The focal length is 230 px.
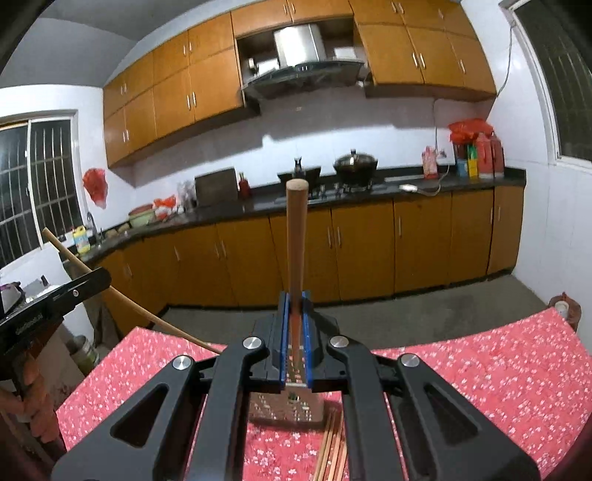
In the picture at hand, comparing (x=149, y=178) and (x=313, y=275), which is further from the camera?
(x=149, y=178)

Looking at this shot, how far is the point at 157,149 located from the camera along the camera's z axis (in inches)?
70.05

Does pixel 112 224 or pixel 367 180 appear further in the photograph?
pixel 112 224

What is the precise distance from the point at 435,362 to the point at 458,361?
4.8 centimetres

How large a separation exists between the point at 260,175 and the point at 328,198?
789mm

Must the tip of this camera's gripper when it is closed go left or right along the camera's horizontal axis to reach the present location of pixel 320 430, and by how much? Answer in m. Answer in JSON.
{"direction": "right", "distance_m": 0.036}

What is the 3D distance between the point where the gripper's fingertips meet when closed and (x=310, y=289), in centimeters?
140.8

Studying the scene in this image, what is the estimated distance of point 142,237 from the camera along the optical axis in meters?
1.573

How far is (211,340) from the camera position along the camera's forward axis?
1357 mm

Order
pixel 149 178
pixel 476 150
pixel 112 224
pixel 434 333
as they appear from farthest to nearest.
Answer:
pixel 149 178
pixel 112 224
pixel 476 150
pixel 434 333

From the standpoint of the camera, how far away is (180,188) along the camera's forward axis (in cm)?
186.4

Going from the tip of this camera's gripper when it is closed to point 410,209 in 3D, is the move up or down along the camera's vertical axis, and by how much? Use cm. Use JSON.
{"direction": "up", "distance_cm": 21.7}

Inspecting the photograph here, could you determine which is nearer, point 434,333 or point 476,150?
point 434,333

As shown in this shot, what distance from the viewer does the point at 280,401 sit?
0.764 feet

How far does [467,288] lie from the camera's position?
1315mm

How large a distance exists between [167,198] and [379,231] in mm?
1913

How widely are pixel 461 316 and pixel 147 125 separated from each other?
2.750 metres

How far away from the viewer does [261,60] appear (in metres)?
1.480

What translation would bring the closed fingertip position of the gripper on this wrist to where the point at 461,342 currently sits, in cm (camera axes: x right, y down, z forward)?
(33.6, 17.0, 20.7)

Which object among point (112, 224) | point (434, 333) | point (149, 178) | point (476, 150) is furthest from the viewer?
point (149, 178)

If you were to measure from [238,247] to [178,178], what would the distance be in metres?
1.124

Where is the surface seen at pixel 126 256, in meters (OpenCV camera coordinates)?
(-1.278, 0.126, 1.384)

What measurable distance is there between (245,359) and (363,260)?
137.8cm

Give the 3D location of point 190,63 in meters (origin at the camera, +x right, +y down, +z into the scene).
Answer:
(-0.821, -1.385, 1.238)

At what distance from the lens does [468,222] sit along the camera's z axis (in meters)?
1.170

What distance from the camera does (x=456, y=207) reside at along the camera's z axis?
1156 millimetres

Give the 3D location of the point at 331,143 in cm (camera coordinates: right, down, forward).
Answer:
(28.7, -76.8, 167.6)
